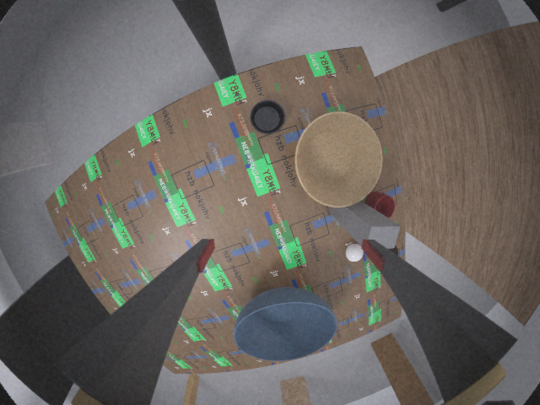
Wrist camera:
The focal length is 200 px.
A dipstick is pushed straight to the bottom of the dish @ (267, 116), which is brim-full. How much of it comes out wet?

2.3 cm.

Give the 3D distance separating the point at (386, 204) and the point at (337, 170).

13.9 cm.

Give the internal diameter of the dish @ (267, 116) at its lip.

5.4 cm.

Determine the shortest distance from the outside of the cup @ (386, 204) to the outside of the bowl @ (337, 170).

4.9 cm.

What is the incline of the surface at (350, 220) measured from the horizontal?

90 degrees.

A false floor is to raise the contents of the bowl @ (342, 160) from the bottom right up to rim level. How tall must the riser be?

6.3 cm.

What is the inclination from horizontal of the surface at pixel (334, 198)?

68 degrees.

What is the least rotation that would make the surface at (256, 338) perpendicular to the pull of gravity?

64 degrees.

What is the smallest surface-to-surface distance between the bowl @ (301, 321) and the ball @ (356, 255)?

10.2 cm.

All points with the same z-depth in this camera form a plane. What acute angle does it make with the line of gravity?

73 degrees.

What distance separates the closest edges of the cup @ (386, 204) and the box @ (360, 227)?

2.1 cm.

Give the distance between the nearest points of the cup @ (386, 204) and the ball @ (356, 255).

6.9 cm.

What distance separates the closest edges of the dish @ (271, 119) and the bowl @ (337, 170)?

4.1 cm.

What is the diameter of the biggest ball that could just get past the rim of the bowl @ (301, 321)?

21.9 cm.

